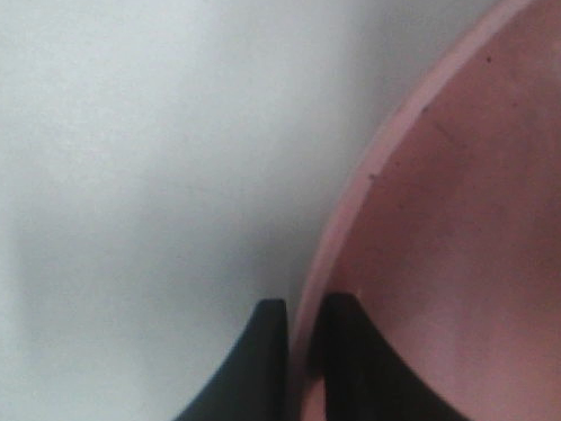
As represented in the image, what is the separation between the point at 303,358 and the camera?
0.11 m

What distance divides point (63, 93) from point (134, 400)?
69 mm

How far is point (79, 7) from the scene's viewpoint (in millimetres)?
106

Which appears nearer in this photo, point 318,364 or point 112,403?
point 318,364

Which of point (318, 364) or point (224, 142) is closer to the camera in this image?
point (318, 364)

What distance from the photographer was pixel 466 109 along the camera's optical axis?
111 mm

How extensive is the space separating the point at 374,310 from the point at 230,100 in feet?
0.18

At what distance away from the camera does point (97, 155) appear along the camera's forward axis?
0.11 meters

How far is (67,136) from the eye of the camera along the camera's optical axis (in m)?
0.11

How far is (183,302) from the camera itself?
124 millimetres

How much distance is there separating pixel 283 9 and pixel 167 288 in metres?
0.06

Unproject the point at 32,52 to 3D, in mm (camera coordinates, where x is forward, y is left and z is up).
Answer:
(107, 47, 30)

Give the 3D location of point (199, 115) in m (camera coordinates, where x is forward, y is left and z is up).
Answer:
(0.113, 0.016, 0.019)

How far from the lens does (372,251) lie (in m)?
0.12

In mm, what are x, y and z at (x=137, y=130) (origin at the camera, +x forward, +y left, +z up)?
(113, 28, 16)

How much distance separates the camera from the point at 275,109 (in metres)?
0.11

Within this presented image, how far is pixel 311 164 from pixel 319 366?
4.3 centimetres

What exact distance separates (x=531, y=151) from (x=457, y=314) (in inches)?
1.52

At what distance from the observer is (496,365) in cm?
12.9

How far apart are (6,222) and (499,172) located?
101 mm
